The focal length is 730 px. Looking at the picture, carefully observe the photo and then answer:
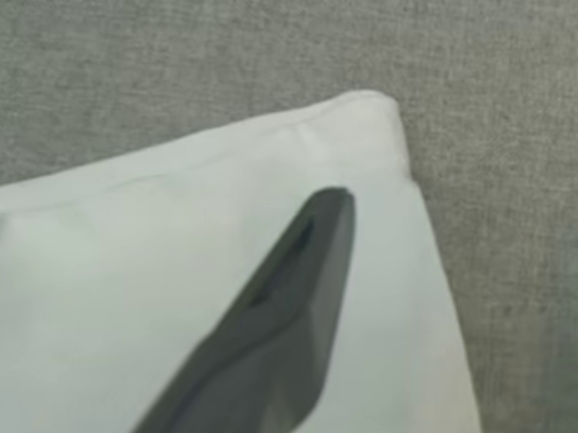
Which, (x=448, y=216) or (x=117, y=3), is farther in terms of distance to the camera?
(x=117, y=3)

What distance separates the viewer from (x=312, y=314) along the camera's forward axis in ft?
0.290

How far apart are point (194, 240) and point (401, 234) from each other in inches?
1.53

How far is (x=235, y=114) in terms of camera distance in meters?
0.152

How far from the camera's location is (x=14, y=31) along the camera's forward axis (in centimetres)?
16.5

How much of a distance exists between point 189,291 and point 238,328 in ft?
0.205

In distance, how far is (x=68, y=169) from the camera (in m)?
0.155

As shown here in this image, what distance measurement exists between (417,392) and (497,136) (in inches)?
2.05

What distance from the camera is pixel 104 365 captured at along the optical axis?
0.145 m

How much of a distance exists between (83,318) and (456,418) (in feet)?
0.229

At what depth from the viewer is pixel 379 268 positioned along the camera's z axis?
13.8 cm

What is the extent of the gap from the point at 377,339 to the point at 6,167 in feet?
0.258

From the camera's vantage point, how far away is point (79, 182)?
15.4 cm

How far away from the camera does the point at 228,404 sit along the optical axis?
77 millimetres

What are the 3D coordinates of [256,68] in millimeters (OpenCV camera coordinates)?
(-6, -30, 154)

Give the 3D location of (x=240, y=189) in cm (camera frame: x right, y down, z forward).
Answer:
(-0.9, -0.5, 14.7)

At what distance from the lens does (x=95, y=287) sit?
0.485 ft

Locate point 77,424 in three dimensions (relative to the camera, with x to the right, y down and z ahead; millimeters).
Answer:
(-35, 36, 142)

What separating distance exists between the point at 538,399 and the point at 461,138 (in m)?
0.053
